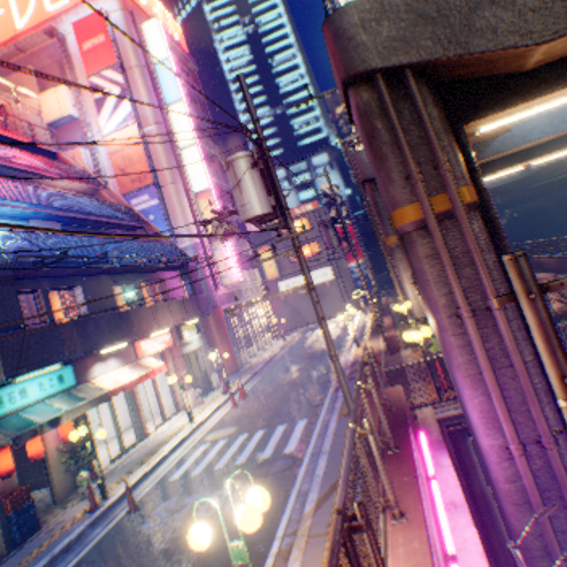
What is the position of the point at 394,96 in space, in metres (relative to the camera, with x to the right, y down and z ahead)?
(2.21, -3.82, 10.40)

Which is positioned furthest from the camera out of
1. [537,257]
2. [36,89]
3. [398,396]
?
[537,257]

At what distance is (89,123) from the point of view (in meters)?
35.4

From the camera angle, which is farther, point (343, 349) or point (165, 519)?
point (343, 349)

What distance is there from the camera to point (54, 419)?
1518 centimetres

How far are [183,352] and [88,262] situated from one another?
9.51 meters

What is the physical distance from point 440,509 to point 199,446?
42.6ft

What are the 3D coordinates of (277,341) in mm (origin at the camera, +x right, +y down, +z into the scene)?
(-825, 5017, 47551)

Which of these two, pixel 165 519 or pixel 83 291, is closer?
pixel 165 519

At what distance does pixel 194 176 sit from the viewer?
1420 inches

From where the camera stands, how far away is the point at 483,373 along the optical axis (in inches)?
402

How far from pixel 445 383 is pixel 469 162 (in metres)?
6.05

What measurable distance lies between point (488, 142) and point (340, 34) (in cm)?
1491

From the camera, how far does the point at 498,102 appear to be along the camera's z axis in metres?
10.9

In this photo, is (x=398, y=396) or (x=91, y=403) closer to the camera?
(x=398, y=396)

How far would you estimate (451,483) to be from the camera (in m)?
9.67

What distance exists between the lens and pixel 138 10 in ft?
124

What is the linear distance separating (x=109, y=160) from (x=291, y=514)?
3029cm

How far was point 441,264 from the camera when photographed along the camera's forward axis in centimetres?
1025

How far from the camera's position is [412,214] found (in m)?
10.5

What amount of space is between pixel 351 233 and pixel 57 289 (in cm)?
4385

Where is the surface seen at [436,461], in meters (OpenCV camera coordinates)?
(2.88, 3.35, 10.79)

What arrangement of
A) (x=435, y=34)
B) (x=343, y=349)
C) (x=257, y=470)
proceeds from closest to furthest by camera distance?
(x=435, y=34) < (x=257, y=470) < (x=343, y=349)
